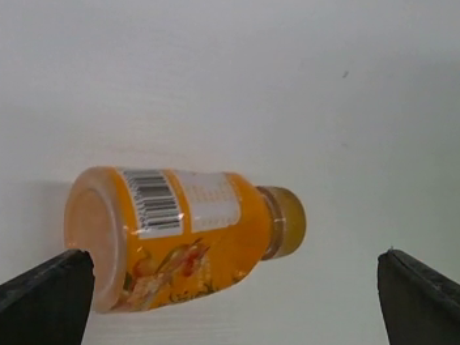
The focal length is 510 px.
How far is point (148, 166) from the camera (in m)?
0.273
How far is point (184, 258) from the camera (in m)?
0.215
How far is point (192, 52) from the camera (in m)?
0.295
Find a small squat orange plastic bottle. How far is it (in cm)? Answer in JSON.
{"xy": [171, 235], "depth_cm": 20.4}
